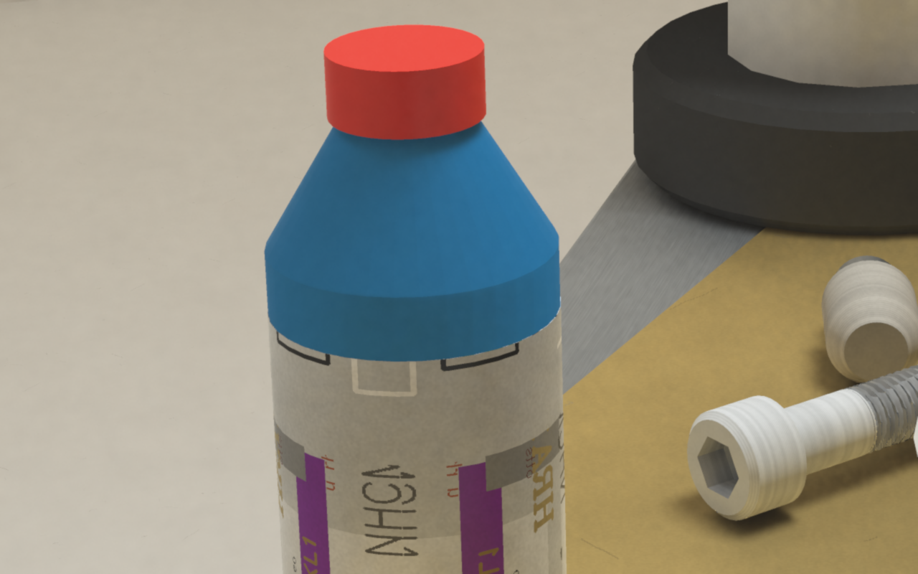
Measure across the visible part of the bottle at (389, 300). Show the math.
Actual size ~ 5.5 cm
Endpoints: (268, 303), (560, 297)
Size in the image = sqrt((560 - 268)**2 + (303 - 297)**2) = 292 px
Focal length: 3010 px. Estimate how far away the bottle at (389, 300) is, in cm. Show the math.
Distance from the camera = focal length * actual size / size in the image = 3010 * 5.5 / 292 = 56.7 cm
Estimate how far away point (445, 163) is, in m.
0.554
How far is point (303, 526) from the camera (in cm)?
57.7
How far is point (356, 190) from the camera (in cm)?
55.4
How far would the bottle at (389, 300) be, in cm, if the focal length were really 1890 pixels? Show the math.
Distance from the camera = focal length * actual size / size in the image = 1890 * 5.5 / 292 = 35.6 cm
